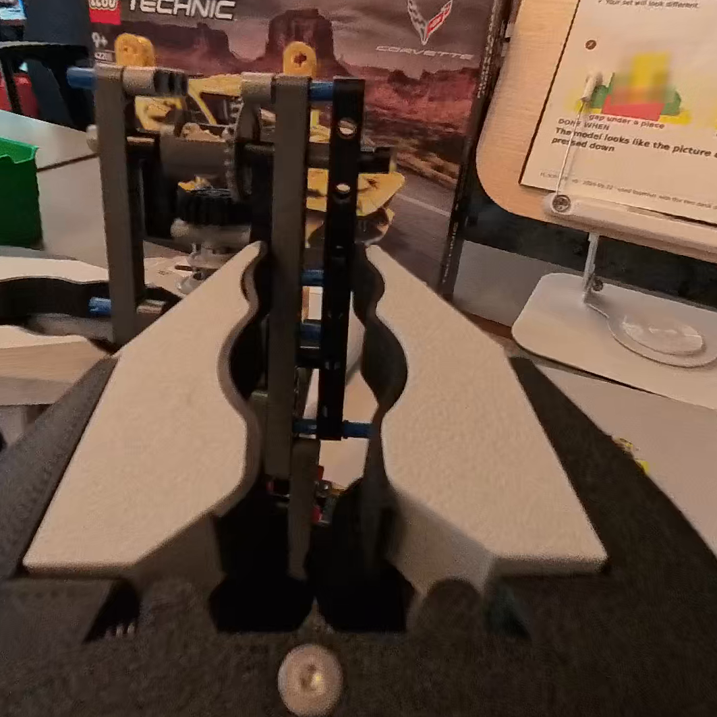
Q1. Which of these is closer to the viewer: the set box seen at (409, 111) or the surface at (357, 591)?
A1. The surface at (357, 591).

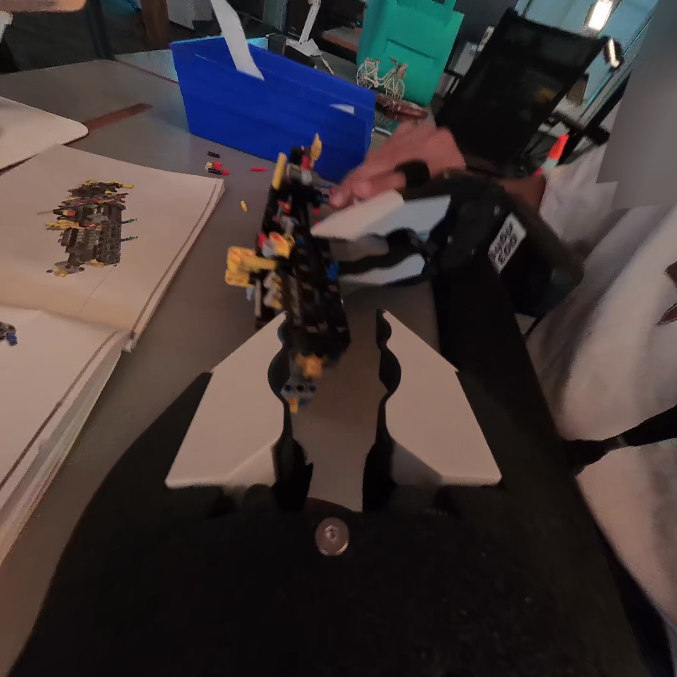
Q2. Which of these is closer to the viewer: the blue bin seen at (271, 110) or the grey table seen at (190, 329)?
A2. The grey table.

